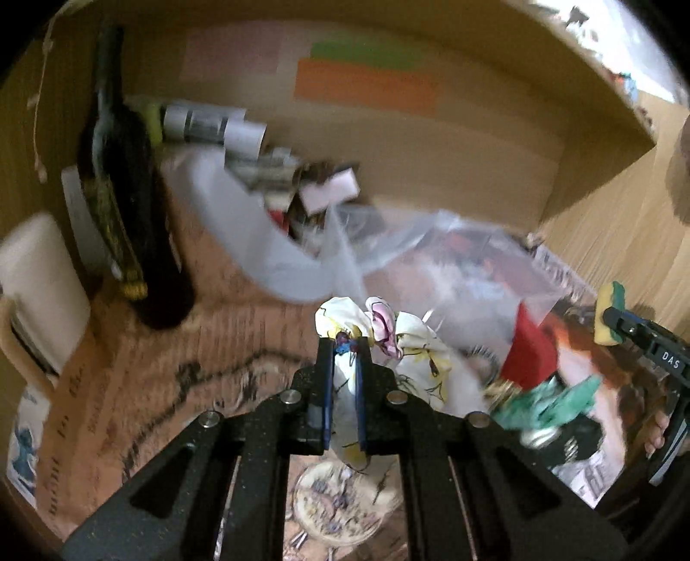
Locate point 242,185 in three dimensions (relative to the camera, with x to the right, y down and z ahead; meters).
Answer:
(-0.107, -0.097, 0.248)

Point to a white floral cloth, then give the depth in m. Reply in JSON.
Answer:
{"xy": [410, 345], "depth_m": 0.130}

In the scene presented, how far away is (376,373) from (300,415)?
32 mm

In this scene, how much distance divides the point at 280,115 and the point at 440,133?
24.0 cm

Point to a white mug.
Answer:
(39, 294)

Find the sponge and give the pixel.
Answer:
(603,331)

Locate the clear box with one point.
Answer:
(431, 246)

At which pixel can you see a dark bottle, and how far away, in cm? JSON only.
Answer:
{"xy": [125, 194], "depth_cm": 14.4}

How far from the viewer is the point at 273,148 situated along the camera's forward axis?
1.010 ft

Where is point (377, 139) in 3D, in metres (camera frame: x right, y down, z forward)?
(0.048, -0.204, 0.348)

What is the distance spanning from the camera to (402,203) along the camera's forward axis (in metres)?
0.418

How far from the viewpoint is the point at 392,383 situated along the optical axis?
0.087 m

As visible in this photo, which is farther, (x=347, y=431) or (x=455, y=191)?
(x=455, y=191)

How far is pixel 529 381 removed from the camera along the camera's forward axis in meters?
0.153

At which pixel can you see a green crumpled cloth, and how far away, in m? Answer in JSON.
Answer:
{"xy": [556, 401], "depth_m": 0.139}

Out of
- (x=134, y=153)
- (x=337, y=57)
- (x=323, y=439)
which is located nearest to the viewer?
(x=323, y=439)

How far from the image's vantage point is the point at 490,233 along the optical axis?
1.129 ft

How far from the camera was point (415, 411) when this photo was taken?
0.070 meters

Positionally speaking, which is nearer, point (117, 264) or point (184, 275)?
point (117, 264)

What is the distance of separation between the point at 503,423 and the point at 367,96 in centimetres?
40.6

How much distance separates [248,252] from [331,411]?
0.219 meters

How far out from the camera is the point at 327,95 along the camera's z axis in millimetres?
300

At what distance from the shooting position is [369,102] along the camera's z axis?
0.312m
